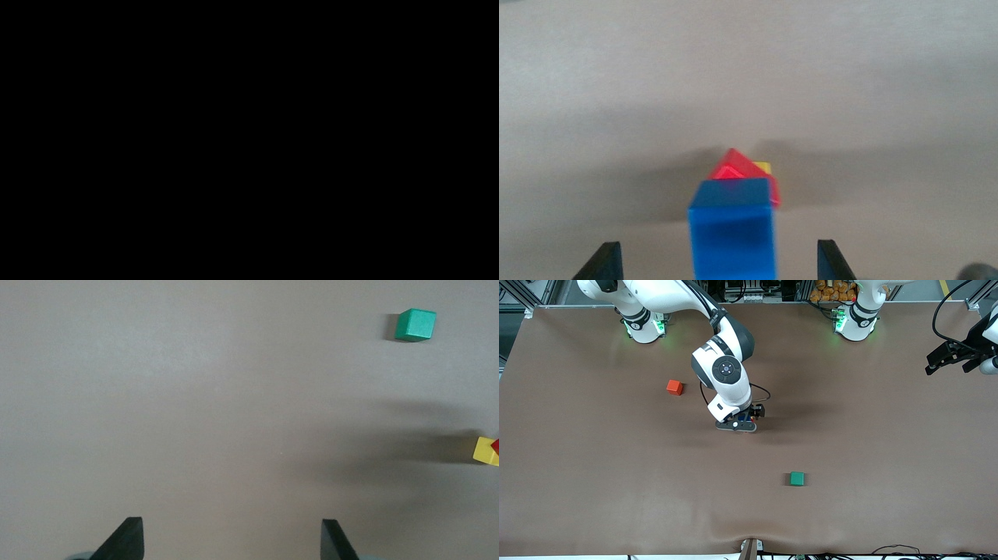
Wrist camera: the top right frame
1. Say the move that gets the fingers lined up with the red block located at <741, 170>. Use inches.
right: 0.5, up: 0.7
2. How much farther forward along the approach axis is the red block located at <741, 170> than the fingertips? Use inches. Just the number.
3.2
